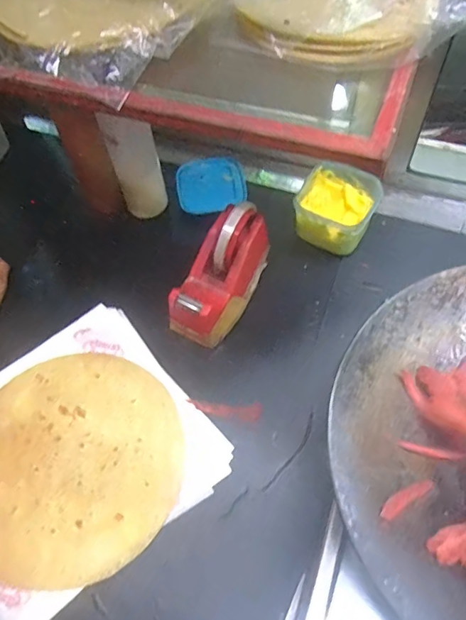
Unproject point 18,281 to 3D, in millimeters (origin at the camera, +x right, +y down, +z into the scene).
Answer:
(-281, -37, 640)

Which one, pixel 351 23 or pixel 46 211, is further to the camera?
pixel 46 211

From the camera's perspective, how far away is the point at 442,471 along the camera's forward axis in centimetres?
37.9

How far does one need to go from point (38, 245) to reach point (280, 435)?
391 millimetres

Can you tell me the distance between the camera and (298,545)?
49.1 cm

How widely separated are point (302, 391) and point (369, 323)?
0.17 metres

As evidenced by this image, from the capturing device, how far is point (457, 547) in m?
0.35

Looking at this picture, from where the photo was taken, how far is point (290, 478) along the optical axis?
52.1cm

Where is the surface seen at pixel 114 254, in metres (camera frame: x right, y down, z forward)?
(-0.175, -0.082, 0.718)

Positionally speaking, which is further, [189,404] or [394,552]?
[189,404]

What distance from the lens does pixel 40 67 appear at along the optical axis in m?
0.42

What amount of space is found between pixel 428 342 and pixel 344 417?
106 millimetres

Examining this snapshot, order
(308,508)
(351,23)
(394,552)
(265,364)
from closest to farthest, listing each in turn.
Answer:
(394,552) < (351,23) < (308,508) < (265,364)

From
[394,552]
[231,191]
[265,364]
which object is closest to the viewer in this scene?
[394,552]

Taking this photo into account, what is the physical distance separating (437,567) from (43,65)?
500 millimetres

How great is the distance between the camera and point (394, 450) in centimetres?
38.6

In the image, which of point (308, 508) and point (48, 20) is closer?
point (48, 20)

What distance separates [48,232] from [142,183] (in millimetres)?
145

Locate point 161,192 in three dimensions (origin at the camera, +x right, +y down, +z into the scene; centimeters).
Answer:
(-10.4, -17.1, 70.8)

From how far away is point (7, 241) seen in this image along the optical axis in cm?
59.9

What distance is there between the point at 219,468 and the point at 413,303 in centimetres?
26.5

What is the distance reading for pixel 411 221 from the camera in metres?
0.69

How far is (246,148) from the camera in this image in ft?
2.38
